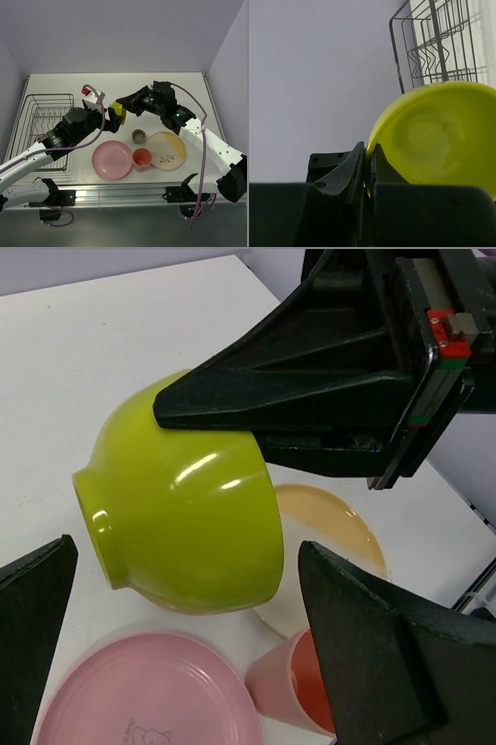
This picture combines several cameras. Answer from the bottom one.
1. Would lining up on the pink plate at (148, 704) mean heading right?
Nope.
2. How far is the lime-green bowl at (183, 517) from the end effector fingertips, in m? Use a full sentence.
The gap from the gripper tips to the lime-green bowl at (183, 517) is around 0.018 meters.
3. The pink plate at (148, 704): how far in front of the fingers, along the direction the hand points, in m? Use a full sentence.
Only counting the approach direction, the pink plate at (148, 704) is forward of the fingertip plane by 0.010 meters.
